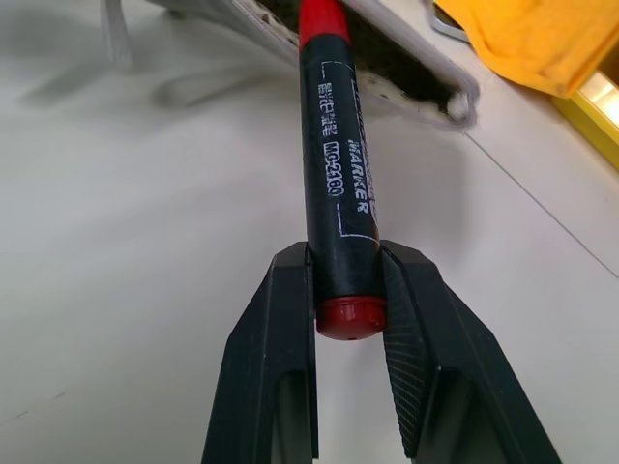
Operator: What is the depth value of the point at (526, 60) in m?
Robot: 0.323 metres
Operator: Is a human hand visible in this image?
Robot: No, none is visible.
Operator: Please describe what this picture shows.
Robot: A dark-bodied marker with red ends is positioned between two black gripper fingers above a white surface, with a grey-edged item and yellow items partly visible near the top.
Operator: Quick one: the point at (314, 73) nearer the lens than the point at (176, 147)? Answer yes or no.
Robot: yes
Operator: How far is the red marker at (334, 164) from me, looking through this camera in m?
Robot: 0.100 metres
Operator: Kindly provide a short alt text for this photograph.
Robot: A robotic gripper with a marker over a white surface.
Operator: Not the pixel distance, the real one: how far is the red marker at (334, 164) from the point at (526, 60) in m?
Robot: 0.315 metres
